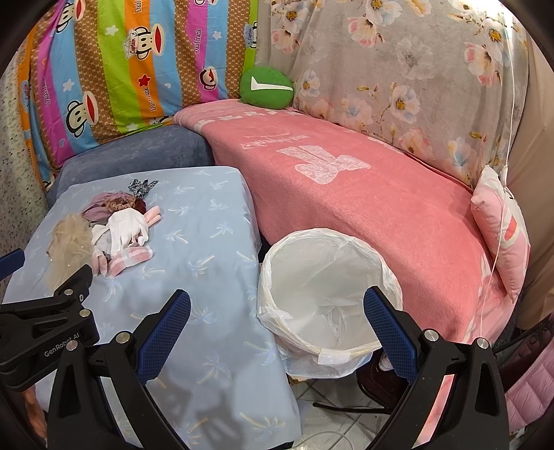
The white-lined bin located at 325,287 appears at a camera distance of 49.3 centimeters.
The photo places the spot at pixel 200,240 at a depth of 38.5 centimeters.
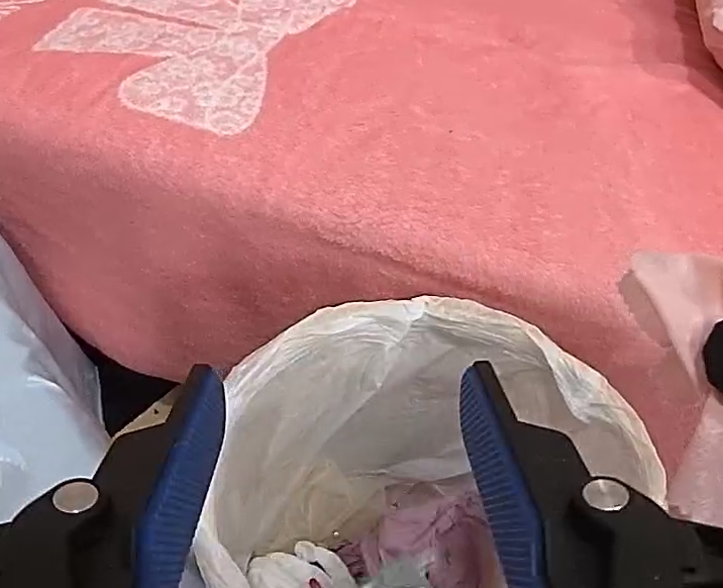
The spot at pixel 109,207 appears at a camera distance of 40.9 centimeters.
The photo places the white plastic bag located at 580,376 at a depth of 34.9 centimeters.
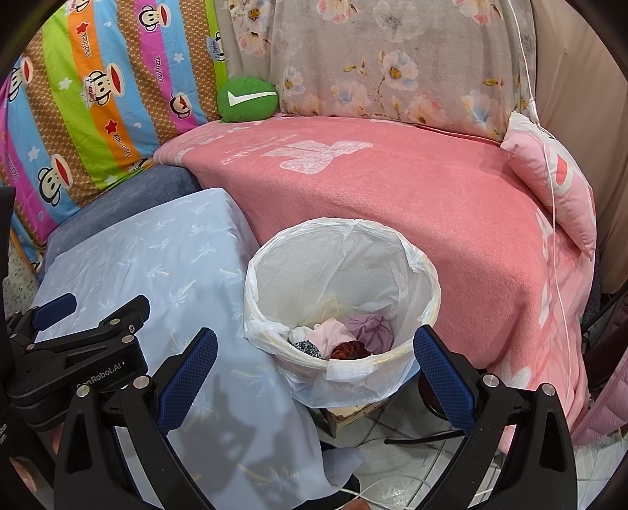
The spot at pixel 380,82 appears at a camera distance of 75.5 centimeters.
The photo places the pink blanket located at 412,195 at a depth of 39.0 centimeters.
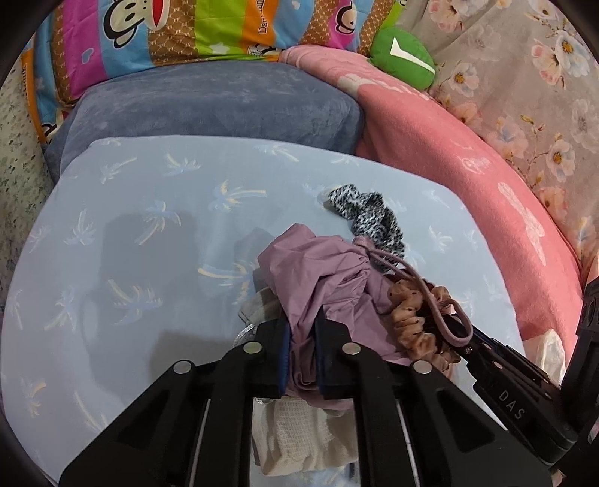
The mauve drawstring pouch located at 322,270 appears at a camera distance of 11.7 centimeters.
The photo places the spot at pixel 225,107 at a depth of 34.8 centimeters.
